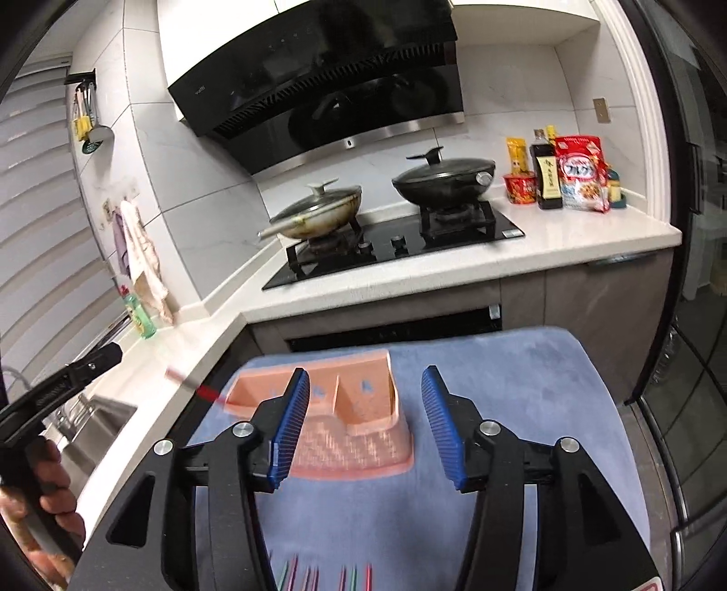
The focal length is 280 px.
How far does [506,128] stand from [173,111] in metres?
1.242

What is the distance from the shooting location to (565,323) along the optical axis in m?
0.617

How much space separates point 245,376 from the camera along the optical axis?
0.310 meters

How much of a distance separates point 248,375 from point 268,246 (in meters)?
0.957

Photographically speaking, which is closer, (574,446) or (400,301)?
(574,446)

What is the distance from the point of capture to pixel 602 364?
665 millimetres

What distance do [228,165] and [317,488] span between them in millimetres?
1128

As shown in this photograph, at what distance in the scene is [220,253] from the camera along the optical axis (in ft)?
2.868

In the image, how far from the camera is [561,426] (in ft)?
0.880

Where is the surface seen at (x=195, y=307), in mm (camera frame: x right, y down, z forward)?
(-530, 5, 766)

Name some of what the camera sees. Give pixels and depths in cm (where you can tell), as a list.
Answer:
- blue-grey mat (500, 400): 34.2 cm
- red stick-like utensil (207, 392)
- window blinds (41, 227)

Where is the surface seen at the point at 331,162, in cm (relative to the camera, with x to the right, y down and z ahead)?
(-13.7, -58.6, 104.2)

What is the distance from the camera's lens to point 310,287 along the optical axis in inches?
28.72

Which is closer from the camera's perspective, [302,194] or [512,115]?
[512,115]

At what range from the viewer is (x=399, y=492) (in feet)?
0.906

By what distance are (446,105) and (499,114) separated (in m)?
0.245

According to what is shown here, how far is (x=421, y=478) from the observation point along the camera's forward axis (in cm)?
28.4

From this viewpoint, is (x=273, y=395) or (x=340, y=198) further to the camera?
(x=340, y=198)
